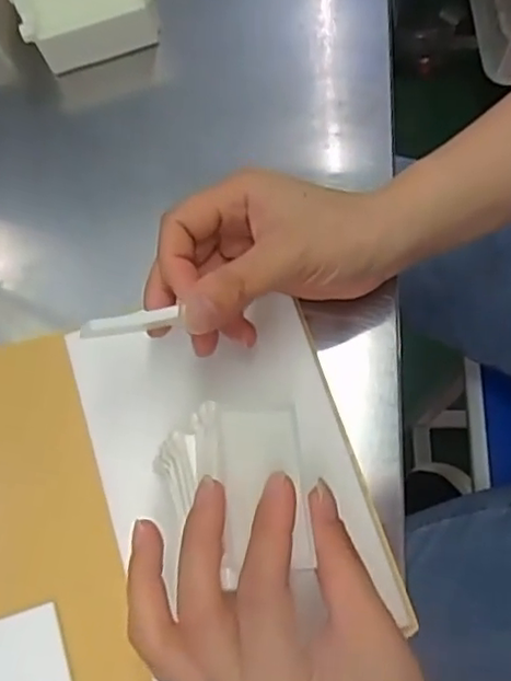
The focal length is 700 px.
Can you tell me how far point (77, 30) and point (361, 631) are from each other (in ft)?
1.228

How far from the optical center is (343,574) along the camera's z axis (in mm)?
283

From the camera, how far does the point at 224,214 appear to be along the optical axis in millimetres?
353

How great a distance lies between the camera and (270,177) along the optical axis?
355 millimetres

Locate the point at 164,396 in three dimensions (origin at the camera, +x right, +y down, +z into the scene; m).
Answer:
(-0.048, 0.032, 0.385)

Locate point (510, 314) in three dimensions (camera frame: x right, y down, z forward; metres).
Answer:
(0.194, -0.018, 0.523)

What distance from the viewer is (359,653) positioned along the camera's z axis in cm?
26.9

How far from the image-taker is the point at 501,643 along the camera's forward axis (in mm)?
494

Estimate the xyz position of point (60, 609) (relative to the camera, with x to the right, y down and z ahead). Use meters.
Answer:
(-0.098, 0.137, 0.357)

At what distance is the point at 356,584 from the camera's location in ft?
0.927

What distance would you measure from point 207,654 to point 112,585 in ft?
0.372

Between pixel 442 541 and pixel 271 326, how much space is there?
27.2 cm

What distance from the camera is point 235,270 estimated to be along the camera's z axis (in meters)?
0.328

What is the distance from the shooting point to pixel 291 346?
39.5cm

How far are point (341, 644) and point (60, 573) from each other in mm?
162

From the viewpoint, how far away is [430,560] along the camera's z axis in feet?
1.792
